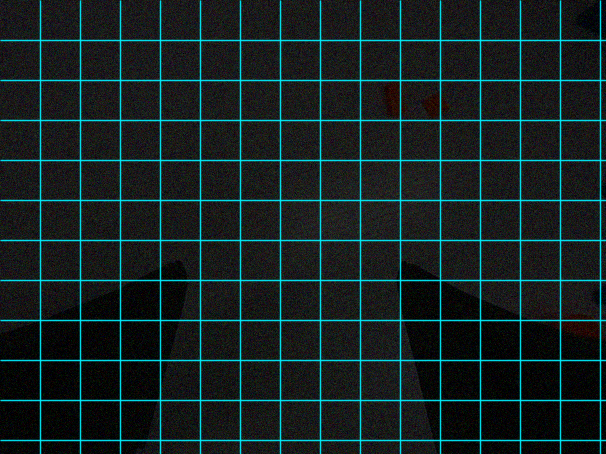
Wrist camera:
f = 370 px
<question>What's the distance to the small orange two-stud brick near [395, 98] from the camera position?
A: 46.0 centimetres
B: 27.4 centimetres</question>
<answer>B: 27.4 centimetres</answer>
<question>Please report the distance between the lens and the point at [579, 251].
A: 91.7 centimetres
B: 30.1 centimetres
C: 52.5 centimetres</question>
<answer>B: 30.1 centimetres</answer>
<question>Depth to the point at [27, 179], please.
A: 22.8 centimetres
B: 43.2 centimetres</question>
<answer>A: 22.8 centimetres</answer>
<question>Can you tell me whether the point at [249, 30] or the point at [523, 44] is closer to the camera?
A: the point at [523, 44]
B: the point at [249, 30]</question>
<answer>B: the point at [249, 30]</answer>
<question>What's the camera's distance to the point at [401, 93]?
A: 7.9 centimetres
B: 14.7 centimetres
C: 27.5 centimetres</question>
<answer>C: 27.5 centimetres</answer>
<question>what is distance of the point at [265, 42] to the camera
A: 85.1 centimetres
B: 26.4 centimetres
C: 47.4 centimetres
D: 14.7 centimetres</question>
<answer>B: 26.4 centimetres</answer>
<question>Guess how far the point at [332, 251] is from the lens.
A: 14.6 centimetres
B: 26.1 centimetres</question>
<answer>B: 26.1 centimetres</answer>
